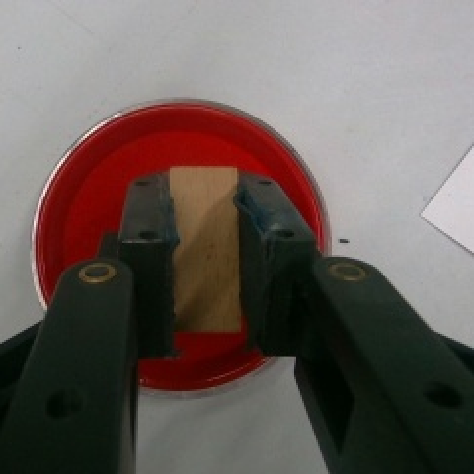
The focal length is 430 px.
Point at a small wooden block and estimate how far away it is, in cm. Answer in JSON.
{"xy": [202, 184], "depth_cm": 10.0}
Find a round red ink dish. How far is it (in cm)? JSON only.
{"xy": [160, 135], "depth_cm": 11.7}
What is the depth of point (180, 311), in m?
0.100
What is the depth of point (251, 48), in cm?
13.1
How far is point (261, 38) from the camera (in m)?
0.131
